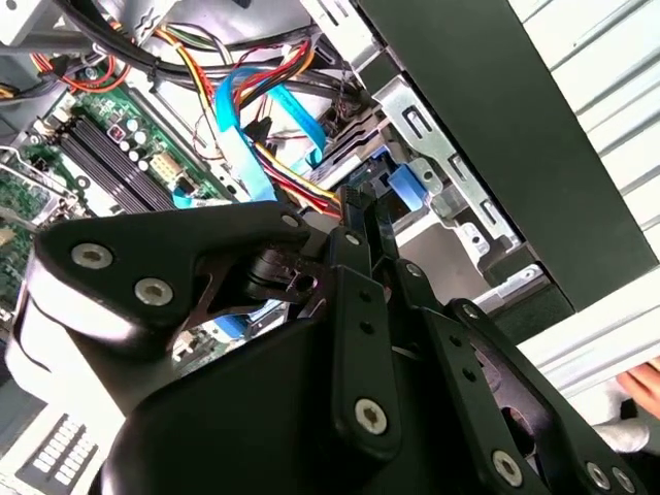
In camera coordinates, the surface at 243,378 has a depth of 6.9 centimeters.
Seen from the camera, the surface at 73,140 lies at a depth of 29.9 centimeters.
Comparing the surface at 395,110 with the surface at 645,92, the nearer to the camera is the surface at 395,110.
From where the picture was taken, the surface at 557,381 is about 40.4 centimeters away.
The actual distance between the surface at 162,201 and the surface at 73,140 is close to 7.5 centimeters.
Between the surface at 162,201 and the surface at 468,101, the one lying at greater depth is the surface at 162,201.
